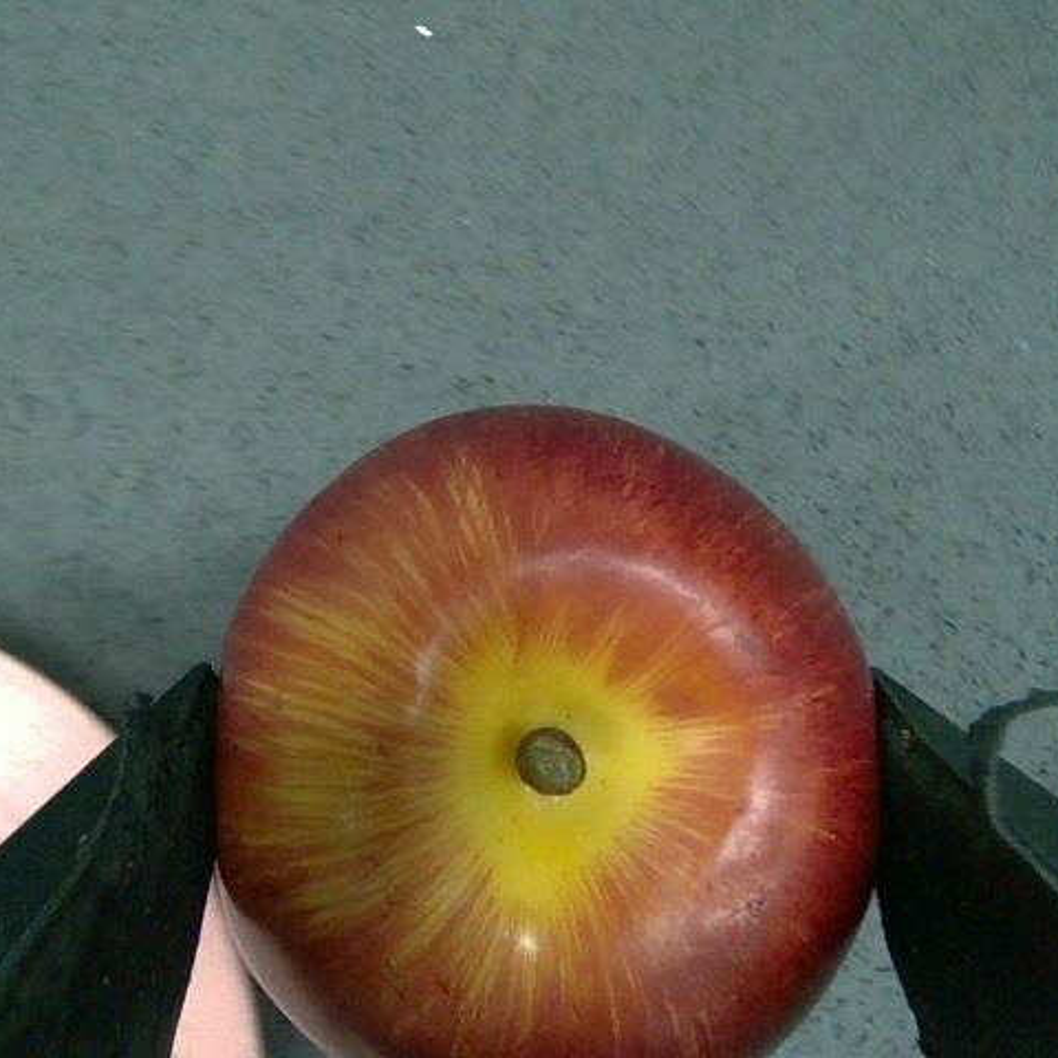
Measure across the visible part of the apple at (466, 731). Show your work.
Actual size ≈ 6.6 cm
Opposite edges: (219, 731), (876, 731)
Size in pixels = 876 - 219 = 657 px
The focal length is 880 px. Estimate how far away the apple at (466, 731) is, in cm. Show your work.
Depth = focal length · actual size / size in pixels = 880 · 6.6 / 657 = 8.8 cm
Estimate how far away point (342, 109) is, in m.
0.29
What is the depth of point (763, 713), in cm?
8.3
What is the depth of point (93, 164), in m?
0.27
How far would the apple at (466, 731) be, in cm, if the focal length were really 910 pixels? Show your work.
Depth = focal length · actual size / size in pixels = 910 · 6.6 / 657 = 9.1 cm
